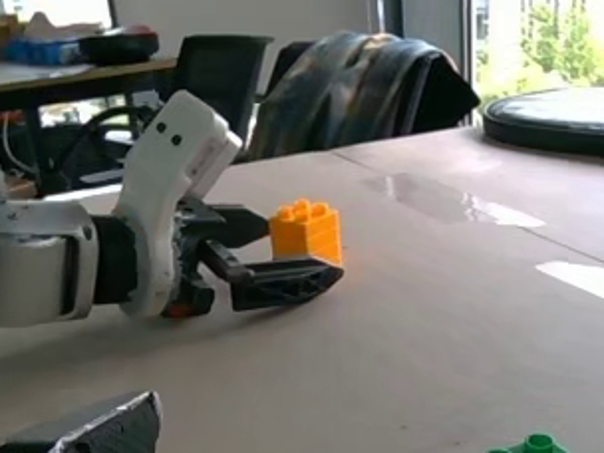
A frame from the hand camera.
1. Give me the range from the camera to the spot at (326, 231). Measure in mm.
The estimated depth of the spot at (326, 231) from the camera is 479 millimeters.
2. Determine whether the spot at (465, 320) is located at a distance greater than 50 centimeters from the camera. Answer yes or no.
No
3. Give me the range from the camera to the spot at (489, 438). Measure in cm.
Measured from the camera, the spot at (489, 438) is 30.0 centimeters away.
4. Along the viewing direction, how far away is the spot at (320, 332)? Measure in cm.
The depth of the spot at (320, 332) is 40.6 centimeters.
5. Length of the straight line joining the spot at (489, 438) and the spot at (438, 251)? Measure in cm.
The distance from the spot at (489, 438) to the spot at (438, 251) is 22.0 centimeters.
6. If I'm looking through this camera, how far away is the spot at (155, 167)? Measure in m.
The z-distance from the camera to the spot at (155, 167) is 0.418 meters.
